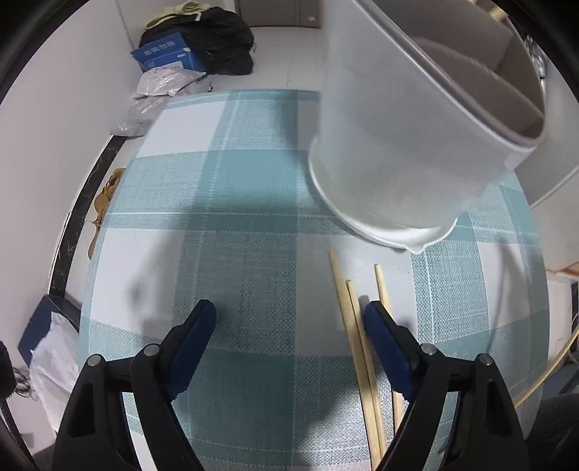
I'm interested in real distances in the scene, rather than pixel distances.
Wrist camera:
The point at (351,220) lies at a distance from the point at (242,247) of about 6cm.
The white divided utensil holder seen at (398,144) is at a depth of 6cm.
Of the point at (326,360) and the blue-and-white checked cloth seen at (246,217), the one with the larger depth is the blue-and-white checked cloth seen at (246,217).
